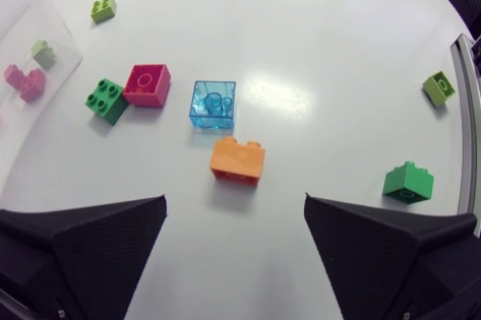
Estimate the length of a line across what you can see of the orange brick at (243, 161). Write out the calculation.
Physical size: about 3.2 cm
Endpoints: (212, 155), (263, 165)
Size in the image = sqrt((263 - 212)^2 + (165 - 155)^2) = 52 px
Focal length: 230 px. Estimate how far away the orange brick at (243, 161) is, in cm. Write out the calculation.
Distance from the camera = focal length * physical size / size in the image = 230 * 3.2 / 52 = 14.2 cm
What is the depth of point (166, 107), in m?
0.192
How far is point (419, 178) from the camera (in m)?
0.128
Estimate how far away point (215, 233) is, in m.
0.154
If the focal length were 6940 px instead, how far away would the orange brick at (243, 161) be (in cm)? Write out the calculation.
Distance from the camera = focal length * physical size / size in the image = 6940 * 3.2 / 52 = 427.1 cm
